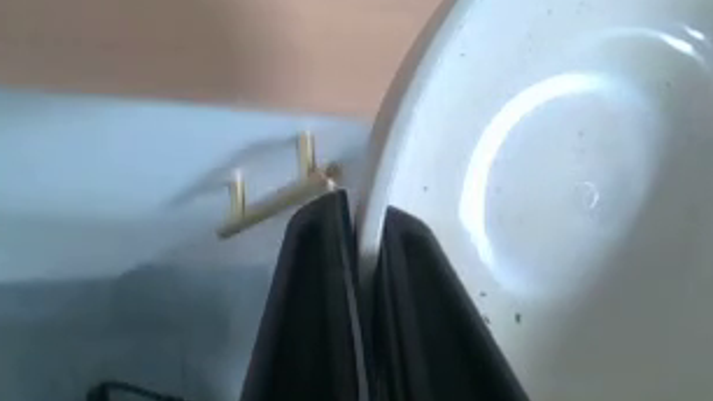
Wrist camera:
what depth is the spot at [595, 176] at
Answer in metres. Approximately 0.165 m.
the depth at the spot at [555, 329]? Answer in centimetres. Roughly 16.7 cm.
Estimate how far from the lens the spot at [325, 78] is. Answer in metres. Somewhere near 0.288 m.
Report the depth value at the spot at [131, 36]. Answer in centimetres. Close to 24.4 cm.
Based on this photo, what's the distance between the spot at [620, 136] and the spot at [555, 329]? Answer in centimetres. ~4.3 cm
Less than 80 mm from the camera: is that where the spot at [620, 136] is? no
